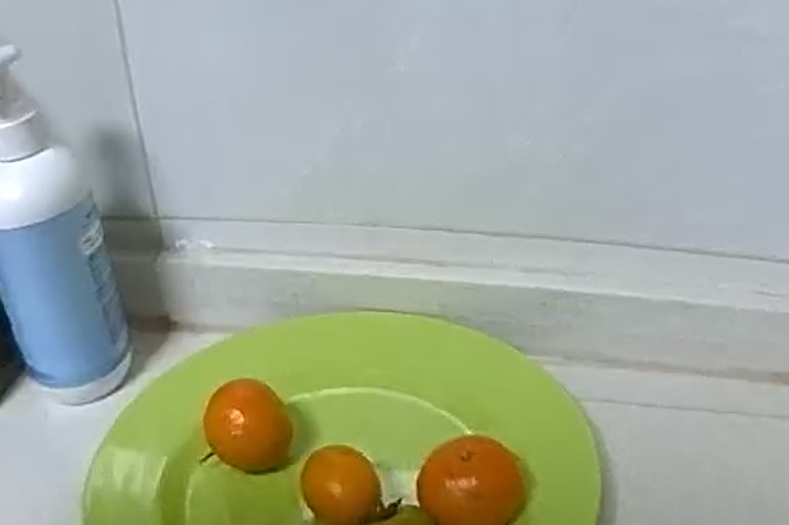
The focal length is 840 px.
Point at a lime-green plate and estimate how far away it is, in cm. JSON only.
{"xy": [386, 383], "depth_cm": 41.6}
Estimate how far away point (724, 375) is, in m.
0.42
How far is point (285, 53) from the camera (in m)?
0.38
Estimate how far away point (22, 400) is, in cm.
43.3
